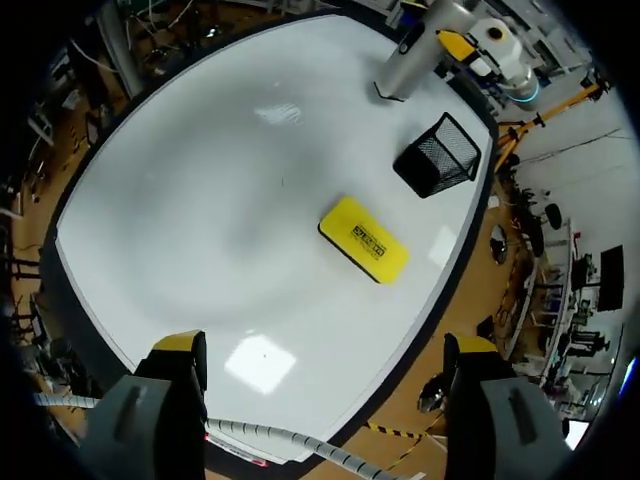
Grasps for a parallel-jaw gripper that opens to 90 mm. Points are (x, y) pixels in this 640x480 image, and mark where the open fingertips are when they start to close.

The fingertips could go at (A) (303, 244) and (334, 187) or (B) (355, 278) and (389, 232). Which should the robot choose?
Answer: B

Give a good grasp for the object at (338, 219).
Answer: [[336, 266], [379, 220]]

